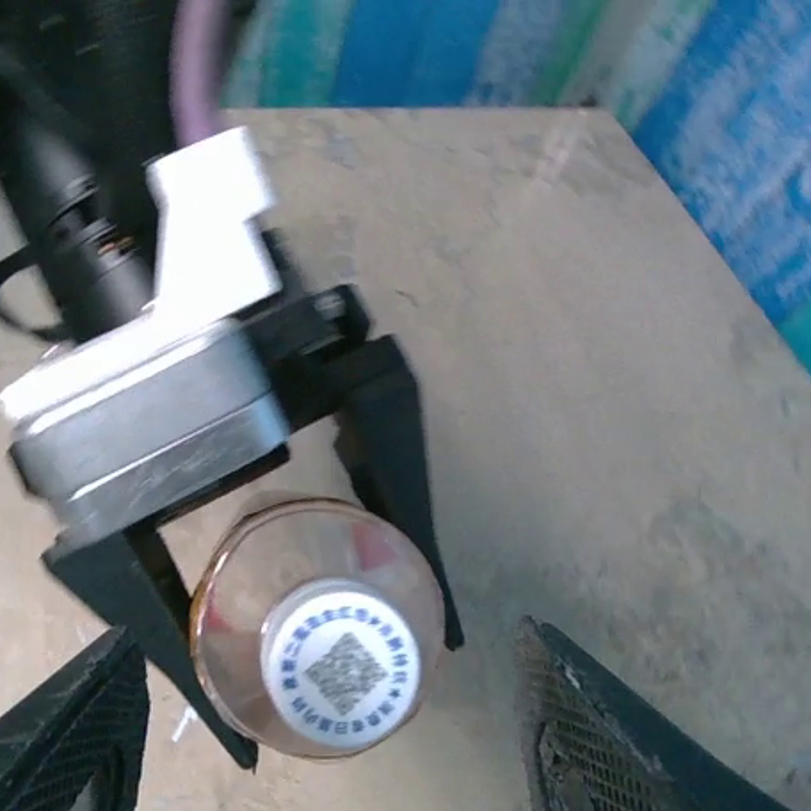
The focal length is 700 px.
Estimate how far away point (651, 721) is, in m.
0.065
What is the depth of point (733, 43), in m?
0.649
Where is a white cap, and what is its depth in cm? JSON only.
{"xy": [340, 658], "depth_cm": 13.1}
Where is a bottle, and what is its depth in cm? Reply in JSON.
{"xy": [315, 603], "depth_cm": 13.1}
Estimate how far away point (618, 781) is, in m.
0.063
